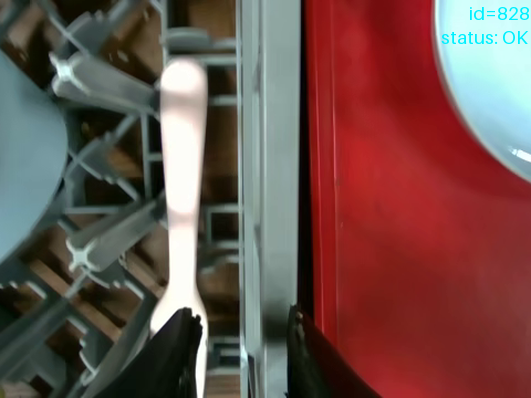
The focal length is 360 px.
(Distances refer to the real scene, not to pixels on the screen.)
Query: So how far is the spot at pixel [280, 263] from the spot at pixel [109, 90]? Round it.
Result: about 0.08 m
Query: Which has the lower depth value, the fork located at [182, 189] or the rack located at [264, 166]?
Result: the rack
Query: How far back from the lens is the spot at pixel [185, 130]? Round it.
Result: about 0.16 m
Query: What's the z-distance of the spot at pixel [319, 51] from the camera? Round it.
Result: about 0.18 m
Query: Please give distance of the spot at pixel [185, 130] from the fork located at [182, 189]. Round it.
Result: about 0.03 m
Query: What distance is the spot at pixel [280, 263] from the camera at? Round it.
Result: about 0.10 m
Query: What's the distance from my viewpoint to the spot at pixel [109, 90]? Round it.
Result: about 0.11 m
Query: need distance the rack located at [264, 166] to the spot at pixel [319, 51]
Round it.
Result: about 0.11 m
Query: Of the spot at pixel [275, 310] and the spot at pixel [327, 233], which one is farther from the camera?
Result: the spot at pixel [327, 233]
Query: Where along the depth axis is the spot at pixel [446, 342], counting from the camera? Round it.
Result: about 0.21 m
